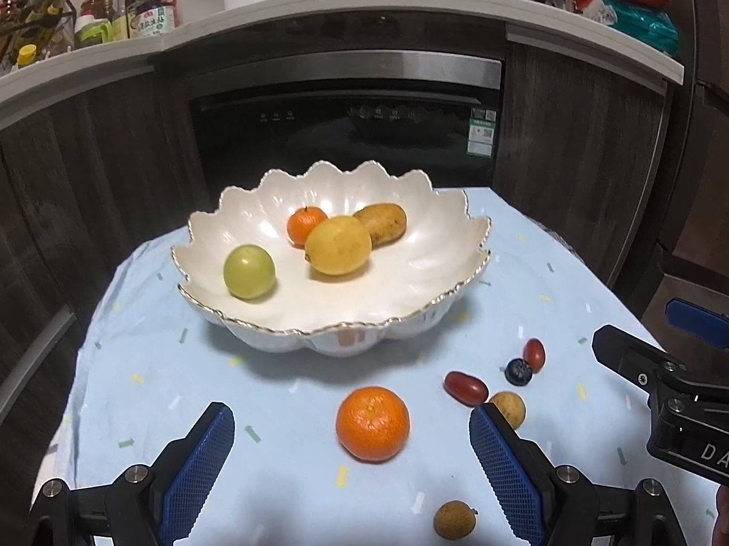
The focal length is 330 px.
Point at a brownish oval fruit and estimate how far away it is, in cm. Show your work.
Pixel: (382, 224)
Edge pixels: (373, 204), (396, 240)
Size in the image = √((396 − 373)² + (240 − 204)²) = 43 px
Physical size ≈ 4.6 cm
Distance from the camera = focal length × physical size ÷ size in the image = 330 × 4.6 ÷ 43 = 35.3 cm
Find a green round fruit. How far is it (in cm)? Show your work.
Pixel: (249, 272)
Edge pixels: (223, 275), (275, 270)
Size in the image = √((275 − 223)² + (275 − 270)²) = 52 px
Physical size ≈ 4.6 cm
Distance from the camera = focal length × physical size ÷ size in the image = 330 × 4.6 ÷ 52 = 29.2 cm
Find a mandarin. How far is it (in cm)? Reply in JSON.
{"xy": [372, 424], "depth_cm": 18.1}
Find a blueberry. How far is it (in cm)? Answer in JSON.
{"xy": [518, 371], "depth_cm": 22.5}
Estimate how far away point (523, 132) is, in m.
0.440
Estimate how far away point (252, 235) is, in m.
0.349
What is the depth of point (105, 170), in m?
0.419
